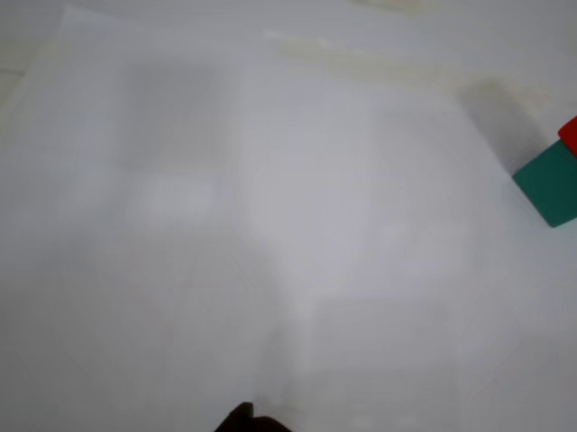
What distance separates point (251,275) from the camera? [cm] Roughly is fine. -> Point (251,275) sits about 18 centimeters away.
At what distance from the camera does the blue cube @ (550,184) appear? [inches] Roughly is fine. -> Roughly 8 inches.
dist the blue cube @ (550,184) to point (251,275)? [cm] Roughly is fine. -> roughly 21 centimeters
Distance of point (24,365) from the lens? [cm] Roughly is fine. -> It's about 15 centimeters away.
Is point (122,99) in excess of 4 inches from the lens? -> Yes
